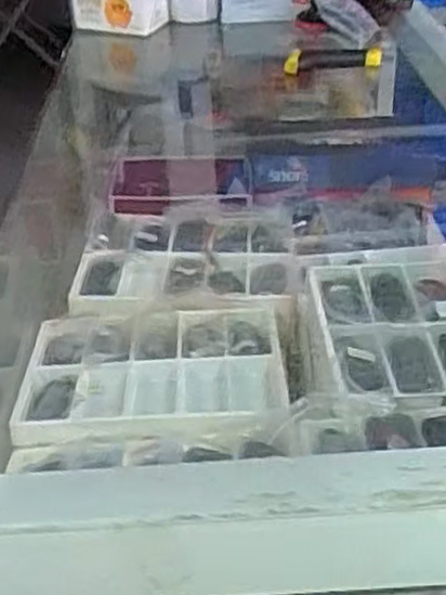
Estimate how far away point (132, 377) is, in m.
0.750
